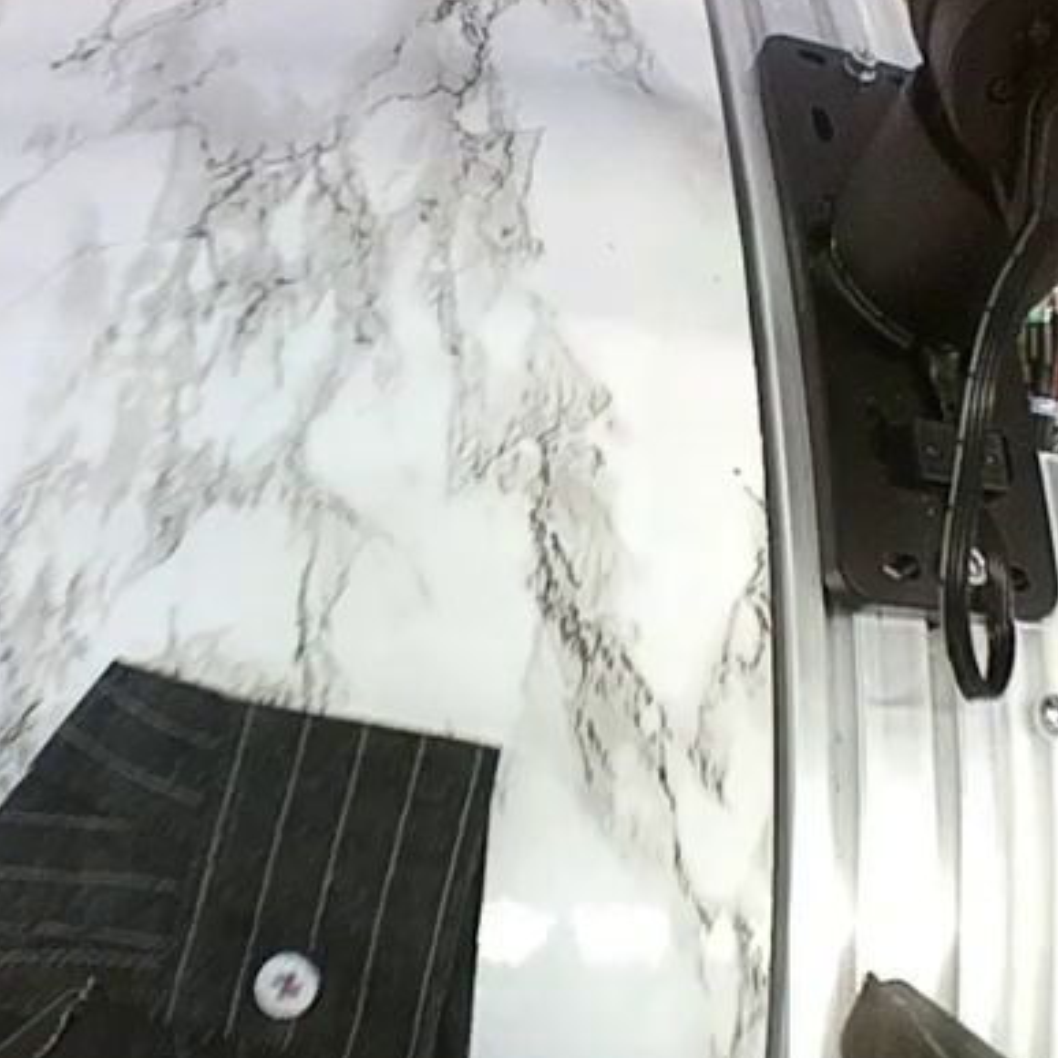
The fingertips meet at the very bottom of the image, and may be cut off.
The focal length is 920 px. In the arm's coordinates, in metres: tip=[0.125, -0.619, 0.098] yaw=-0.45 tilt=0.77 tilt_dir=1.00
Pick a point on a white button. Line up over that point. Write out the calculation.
White button: at (285, 988)
Spot straight below the gripper: (442, 978)
Offset right in the picture ≈ -0.030 m
Offset up in the picture ≈ -0.002 m
Picture right, in the arm's axes = (cos(yaw), sin(yaw)) = (cos(-0.45), sin(-0.45)) = (0.900, -0.435)
Picture up, in the arm's axes = (-sin(yaw), cos(yaw)) = (0.435, 0.900)
Move = offset right × picture right + offset up × picture up = -0.030 × (0.900, -0.435) + (-0.002) × (0.435, 0.900) = (-0.028, 0.011) m
Target = tip + move = (0.125, -0.619) + (-0.028, 0.011) = (0.097, -0.608) m
Length of the move = √((-0.028)² + 0.011²) = 0.030 m
Already lined up (within 0.02 m)? 0.030 ≥ 0.02, so no
